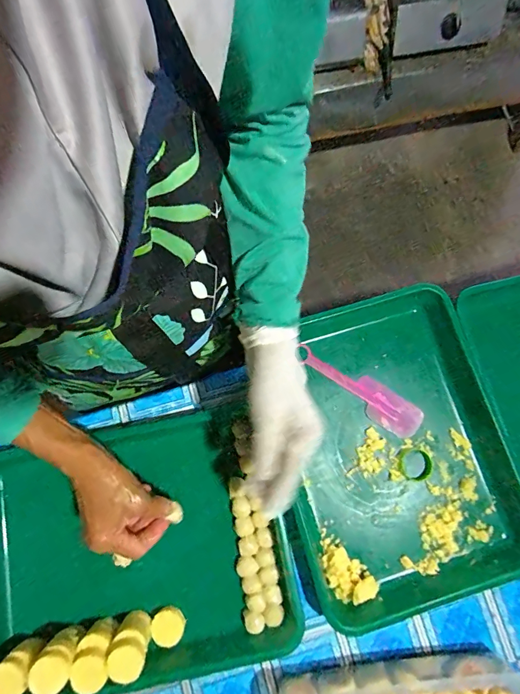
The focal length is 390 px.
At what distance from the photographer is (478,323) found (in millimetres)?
742

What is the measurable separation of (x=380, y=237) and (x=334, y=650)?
4.096 feet

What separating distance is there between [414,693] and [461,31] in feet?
4.168

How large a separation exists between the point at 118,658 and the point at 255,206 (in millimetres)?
474

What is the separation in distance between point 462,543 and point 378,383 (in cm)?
21.7

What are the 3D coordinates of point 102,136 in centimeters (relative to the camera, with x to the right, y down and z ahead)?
(-6.4, -8.6, 15.9)

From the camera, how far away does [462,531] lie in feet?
1.574

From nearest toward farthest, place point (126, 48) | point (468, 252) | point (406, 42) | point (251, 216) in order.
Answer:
1. point (126, 48)
2. point (251, 216)
3. point (406, 42)
4. point (468, 252)

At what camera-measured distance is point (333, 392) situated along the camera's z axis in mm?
510

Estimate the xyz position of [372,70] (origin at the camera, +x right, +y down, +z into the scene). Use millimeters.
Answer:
(274, -671, 945)

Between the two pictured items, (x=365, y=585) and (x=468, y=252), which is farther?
(x=468, y=252)

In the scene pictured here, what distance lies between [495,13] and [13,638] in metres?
1.442

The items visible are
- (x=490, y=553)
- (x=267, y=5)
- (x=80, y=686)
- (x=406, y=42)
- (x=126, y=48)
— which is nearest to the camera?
(x=126, y=48)

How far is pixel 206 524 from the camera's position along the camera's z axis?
0.485m

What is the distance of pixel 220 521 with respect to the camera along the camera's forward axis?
480 mm

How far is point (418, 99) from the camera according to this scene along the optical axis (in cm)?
105.2

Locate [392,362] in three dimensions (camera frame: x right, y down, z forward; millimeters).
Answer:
(178, 21, 523)

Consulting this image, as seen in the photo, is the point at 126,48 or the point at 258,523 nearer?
the point at 126,48

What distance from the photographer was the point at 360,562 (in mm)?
472

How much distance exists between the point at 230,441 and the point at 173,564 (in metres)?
0.167

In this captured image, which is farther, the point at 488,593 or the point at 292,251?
the point at 488,593

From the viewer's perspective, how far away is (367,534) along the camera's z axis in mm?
481

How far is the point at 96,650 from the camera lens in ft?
1.350
